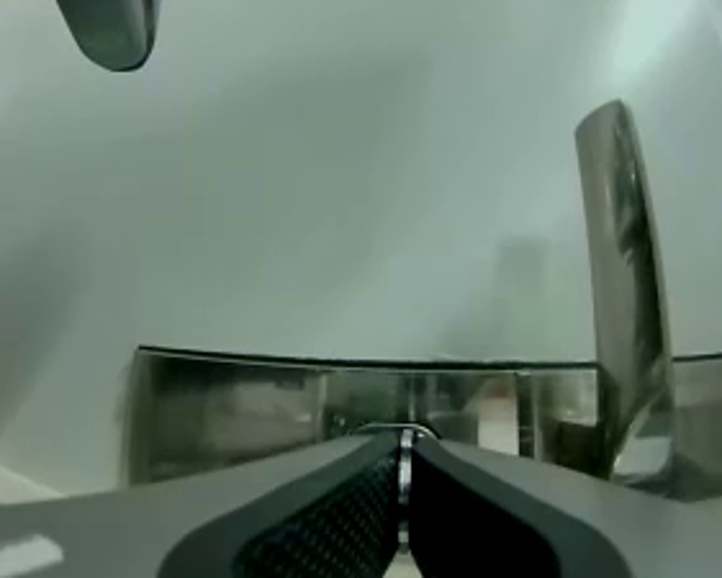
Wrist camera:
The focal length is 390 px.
<question>How far is the spot at <327, 152> beyond the handle at pixel <617, 258> as seen from the camera, in millimeters? Use a full sentence.</question>
<answer>From the camera, the spot at <327, 152> is more distant than the handle at pixel <617, 258> by 98 mm.</answer>
<question>Please give distance of the lock plate at pixel <224, 417> from the handle at pixel <617, 258>. Report lengths in millimeters. Use a full sentence.</question>
<answer>Between the lock plate at pixel <224, 417> and the handle at pixel <617, 258>, the distance is 164 mm.</answer>
<question>how far away is the spot at <710, 355> from the spot at <710, 78>
Report lengths in millimeters. Use a full sentence.</question>
<answer>The real-world distance between the spot at <710, 78> and the spot at <710, 355> is approximately 198 mm.</answer>
<question>What distance is the spot at <273, 70> from the camera at, in millimeters? Use a full sentence.</question>
<answer>From the viewpoint of this photo, the spot at <273, 70> is 220 mm away.</answer>
<question>between the spot at <109, 350> and the spot at <710, 355> which is further from camera
Use a full sentence.</question>
<answer>Of the spot at <109, 350> and the spot at <710, 355>, the camera is farther from the spot at <109, 350>.</answer>
<question>Say which is more distant from the camera: the spot at <276, 219> or the lock plate at pixel <224, 417>. Use a full sentence.</question>
<answer>Comparing the lock plate at pixel <224, 417> and the spot at <276, 219>, the more distant object is the spot at <276, 219>.</answer>
<question>Depth of the spot at <345, 312> from the viewer, in millimeters? Use a full sentence.</question>
<answer>The z-distance from the camera to the spot at <345, 312> is 175 mm.</answer>
<question>How far is the spot at <710, 78> from me, looking through this camera, in millimeters? Use a full sentence.</question>
<answer>The spot at <710, 78> lies at roughly 178 mm from the camera.</answer>
